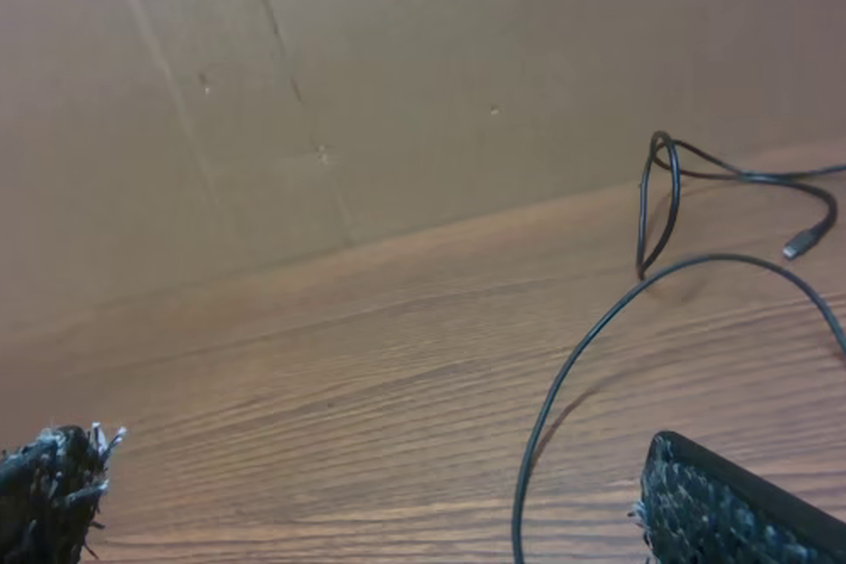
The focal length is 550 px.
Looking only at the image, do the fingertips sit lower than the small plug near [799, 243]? Yes.
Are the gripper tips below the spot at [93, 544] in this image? No.
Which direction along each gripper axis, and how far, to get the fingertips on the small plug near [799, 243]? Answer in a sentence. The TCP reaches the small plug near [799, 243] after a tool-frame translation of 11.8 inches to the right, 3.3 inches down and 11.4 inches forward.
